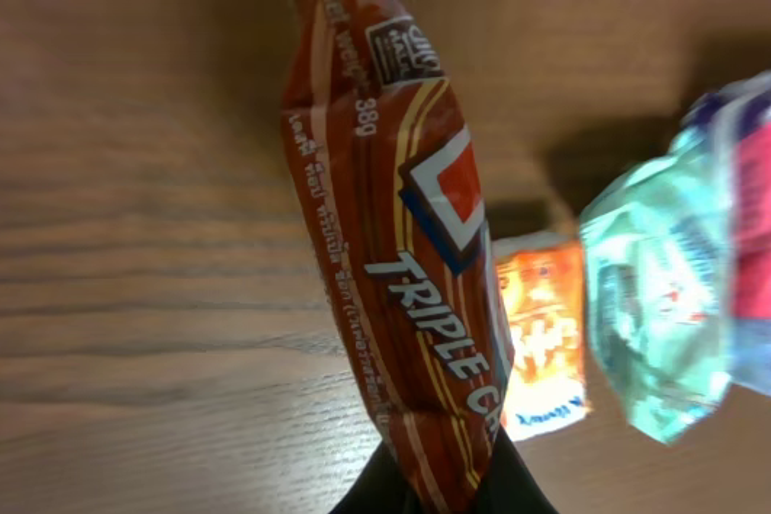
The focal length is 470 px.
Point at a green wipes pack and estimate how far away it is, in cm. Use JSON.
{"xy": [658, 218], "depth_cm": 16.3}
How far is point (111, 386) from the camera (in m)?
0.167
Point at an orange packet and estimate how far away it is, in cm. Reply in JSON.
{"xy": [542, 275], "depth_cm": 16.8}
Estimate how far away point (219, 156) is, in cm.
16.3
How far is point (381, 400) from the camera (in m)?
0.062
